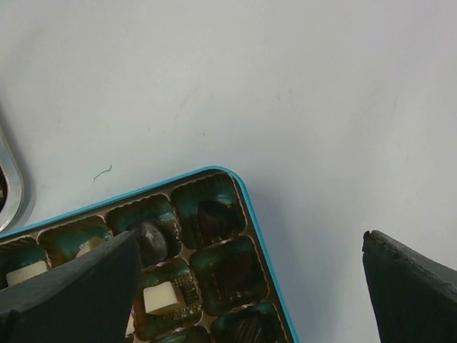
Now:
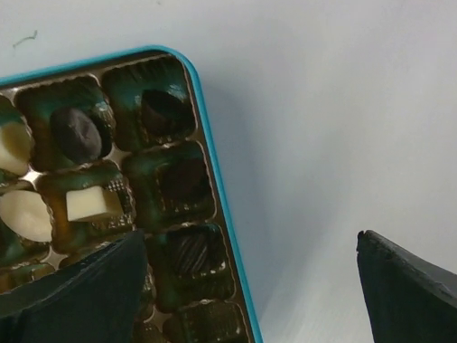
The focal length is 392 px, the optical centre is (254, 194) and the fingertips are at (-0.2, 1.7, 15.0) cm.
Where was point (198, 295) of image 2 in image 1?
out of view
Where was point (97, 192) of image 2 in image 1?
[168, 286]
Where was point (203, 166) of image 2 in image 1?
[253, 256]
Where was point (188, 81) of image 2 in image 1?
[237, 190]
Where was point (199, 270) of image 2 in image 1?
out of view
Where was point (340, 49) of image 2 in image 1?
[349, 151]
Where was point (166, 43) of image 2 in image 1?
[219, 164]
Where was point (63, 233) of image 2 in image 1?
[141, 324]
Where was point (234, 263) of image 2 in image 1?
[289, 334]
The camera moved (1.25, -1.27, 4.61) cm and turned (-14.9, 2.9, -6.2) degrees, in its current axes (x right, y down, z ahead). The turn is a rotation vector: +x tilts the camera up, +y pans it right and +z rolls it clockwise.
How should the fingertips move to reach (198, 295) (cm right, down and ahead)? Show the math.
Same point in image 1: out of view, so can't triangulate
Depth ~ 21.5 cm
Right of the camera = (x - centre x) * depth / focal length = (198 - 254) * 21.5 / 392 = -3.1 cm
Down from the camera = (y - centre y) * depth / focal length = (295 - 194) * 21.5 / 392 = 5.5 cm
From the fingertips = (right, down, depth) - fingertips = (-3.1, 5.5, 21.5) - (-0.2, 1.7, 15.0) = (-2.9, 3.8, 6.5) cm
Would the fingertips close on that exact spot? no
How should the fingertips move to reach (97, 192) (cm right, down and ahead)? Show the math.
Same point in image 1: (168, 286)
Lens distortion: small
With the camera's turn undone = (168, 286) rotated by (14.9, -2.9, 6.2) degrees = (145, 172)
Shift in x = 145 - 97 = 48 px
Pixels from centre = 145 - 254 = -109 px
Depth = (focal length * move right - pixels from centre * move ahead) / shift = (392 * 1.25 - (-109) * 4.61) / 48 = (490 - (-502.49)) / 48 = 992.49 / 48 = 20.7 cm
Right of the camera = (x - centre x) * depth / focal length = (97 - 254) * 20.7 / 392 = -8.3 cm
Down from the camera = (y - centre y) * depth / focal length = (192 - 194) * 20.7 / 392 = -0.1 cm
From the fingertips = (right, down, depth) - fingertips = (-8.3, -0.1, 20.7) - (-0.2, 1.7, 15.0) = (-8.1, -1.8, 5.7) cm
Would the fingertips close on that exact spot? no
